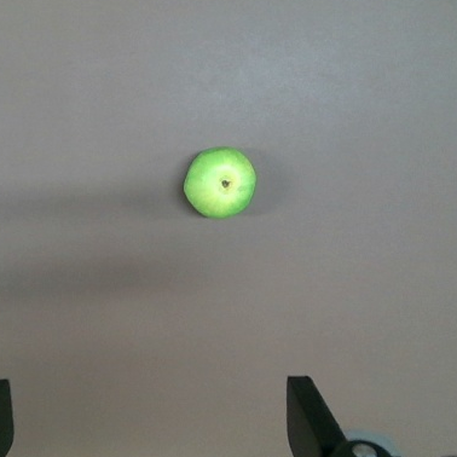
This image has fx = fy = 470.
pointing at the apple: required horizontal and vertical move
Report lengths in centimeters. Round it. Just the number. Count right and up as positive.
(+6, +5)
Quick check: fingertips to the apple, along the approach axis, how far (centimeters)? Round it. Just the number.
34
